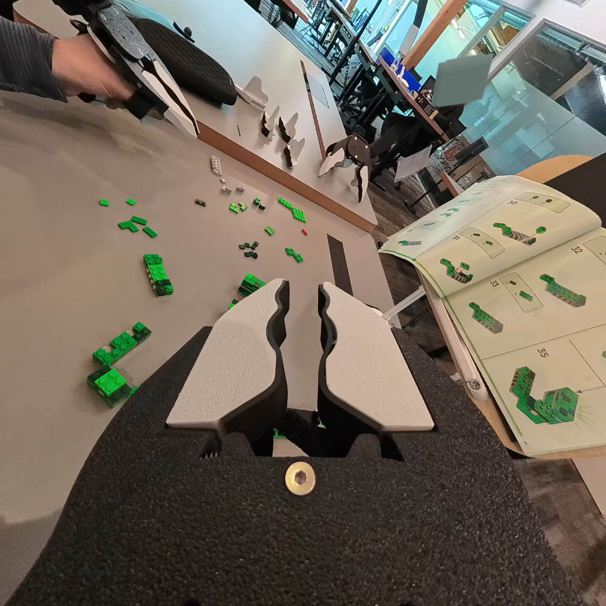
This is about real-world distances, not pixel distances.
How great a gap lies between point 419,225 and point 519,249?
138 millimetres

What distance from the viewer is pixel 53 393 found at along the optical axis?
0.701 feet

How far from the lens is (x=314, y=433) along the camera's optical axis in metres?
0.322

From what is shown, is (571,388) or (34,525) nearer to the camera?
(34,525)

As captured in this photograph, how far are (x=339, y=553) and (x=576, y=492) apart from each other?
3.647 m

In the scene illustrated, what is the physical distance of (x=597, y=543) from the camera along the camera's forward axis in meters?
2.007

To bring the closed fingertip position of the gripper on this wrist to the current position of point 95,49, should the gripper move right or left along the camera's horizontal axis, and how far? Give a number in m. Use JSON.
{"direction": "left", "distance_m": 0.245}

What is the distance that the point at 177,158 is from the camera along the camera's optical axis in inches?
17.23

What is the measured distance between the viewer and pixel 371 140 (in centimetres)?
376.9

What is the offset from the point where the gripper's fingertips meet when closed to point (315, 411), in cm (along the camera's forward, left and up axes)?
(17.5, -1.5, -14.5)

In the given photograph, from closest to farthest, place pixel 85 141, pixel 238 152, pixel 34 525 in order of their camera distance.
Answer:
pixel 34 525
pixel 85 141
pixel 238 152

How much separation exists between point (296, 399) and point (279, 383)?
0.290 m

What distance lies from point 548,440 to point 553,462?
3136mm

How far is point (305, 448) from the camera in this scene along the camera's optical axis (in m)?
0.312

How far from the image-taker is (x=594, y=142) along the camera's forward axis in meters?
3.027

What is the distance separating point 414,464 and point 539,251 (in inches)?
14.30

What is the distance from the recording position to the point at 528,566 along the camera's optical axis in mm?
41

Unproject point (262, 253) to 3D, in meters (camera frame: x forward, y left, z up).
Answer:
(0.443, 0.071, 0.086)

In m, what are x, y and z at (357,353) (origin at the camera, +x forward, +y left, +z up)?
(0.083, -0.018, -0.016)

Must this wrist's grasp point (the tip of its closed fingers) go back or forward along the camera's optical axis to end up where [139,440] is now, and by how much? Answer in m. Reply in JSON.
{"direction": "back", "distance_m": 0.084}

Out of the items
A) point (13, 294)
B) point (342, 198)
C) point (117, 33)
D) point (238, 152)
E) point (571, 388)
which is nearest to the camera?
point (13, 294)

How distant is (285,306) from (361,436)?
70mm

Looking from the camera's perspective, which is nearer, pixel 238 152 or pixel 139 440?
pixel 139 440

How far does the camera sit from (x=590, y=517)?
2162 mm

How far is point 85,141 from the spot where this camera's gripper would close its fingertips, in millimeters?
421

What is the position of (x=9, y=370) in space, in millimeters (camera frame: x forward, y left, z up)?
(206, 238, -54)

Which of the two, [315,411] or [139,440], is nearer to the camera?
[139,440]
